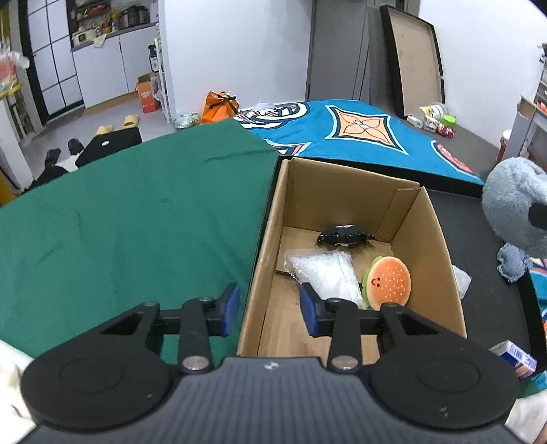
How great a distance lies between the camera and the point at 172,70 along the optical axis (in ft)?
3.756

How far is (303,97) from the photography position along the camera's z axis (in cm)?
167.5

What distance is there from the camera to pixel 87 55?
4.887 ft

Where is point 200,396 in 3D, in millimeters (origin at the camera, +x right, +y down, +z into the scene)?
(-16, 38, 46)

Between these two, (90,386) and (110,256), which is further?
(110,256)

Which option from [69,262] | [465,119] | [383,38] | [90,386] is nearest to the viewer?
[90,386]

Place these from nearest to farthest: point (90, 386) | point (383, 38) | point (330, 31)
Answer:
point (90, 386) < point (383, 38) < point (330, 31)

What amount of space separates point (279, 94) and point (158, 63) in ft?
2.763

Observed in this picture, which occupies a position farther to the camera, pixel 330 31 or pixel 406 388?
pixel 330 31

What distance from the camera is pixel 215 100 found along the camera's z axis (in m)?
1.240

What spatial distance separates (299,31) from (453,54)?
101.2cm

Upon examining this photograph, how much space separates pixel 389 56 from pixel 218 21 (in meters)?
0.983

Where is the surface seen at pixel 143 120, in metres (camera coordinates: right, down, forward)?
(-0.969, -0.813, 1.646)

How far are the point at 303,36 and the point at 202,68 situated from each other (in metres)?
0.706

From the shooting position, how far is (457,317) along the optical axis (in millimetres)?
141

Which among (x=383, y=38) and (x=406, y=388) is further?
(x=383, y=38)

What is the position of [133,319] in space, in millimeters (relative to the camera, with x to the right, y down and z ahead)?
(-52, 35, 82)

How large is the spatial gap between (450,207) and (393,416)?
17.01 inches

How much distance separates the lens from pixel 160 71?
4.258ft

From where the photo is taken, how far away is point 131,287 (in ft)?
0.893

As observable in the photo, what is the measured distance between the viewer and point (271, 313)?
0.237 m

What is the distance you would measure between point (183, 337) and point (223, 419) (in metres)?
0.034

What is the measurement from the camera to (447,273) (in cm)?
16.9
